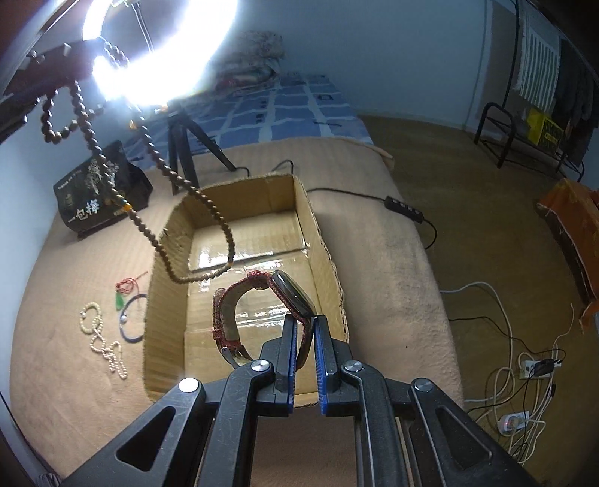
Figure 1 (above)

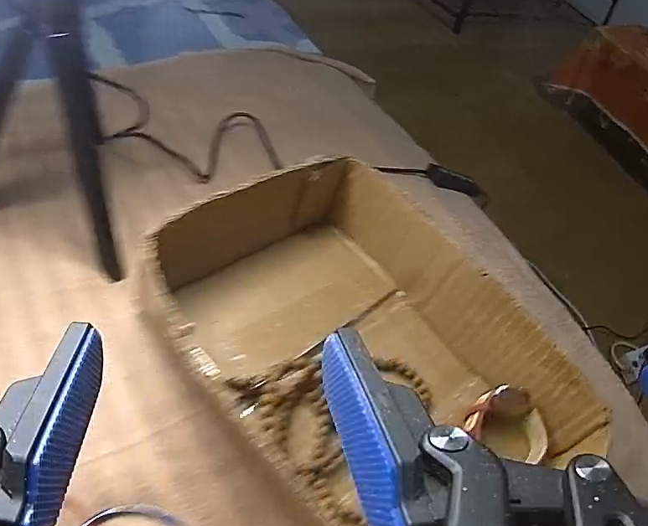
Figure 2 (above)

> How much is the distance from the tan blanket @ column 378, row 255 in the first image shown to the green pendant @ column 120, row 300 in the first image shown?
0.376 m
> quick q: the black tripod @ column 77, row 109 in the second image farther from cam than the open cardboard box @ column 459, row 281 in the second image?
no
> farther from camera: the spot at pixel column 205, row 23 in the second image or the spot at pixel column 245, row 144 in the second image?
the spot at pixel column 205, row 23 in the second image
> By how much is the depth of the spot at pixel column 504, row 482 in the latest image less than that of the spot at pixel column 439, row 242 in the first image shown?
0.615 m
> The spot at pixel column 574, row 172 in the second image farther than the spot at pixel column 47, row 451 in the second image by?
1.200 m
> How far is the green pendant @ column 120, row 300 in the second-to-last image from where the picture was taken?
0.262 m
